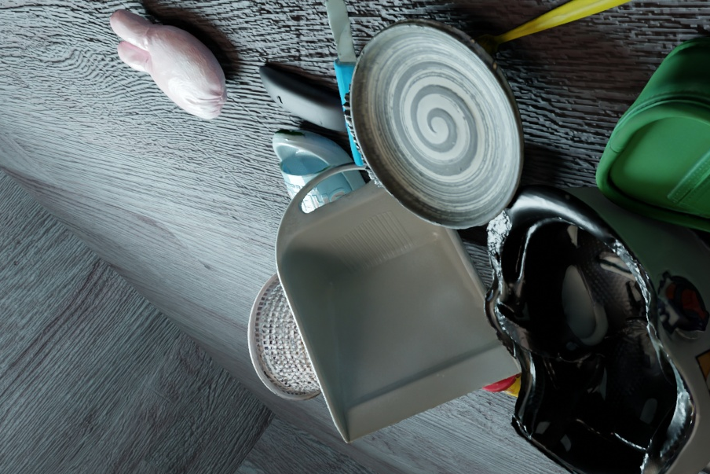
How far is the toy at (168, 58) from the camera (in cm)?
84.8
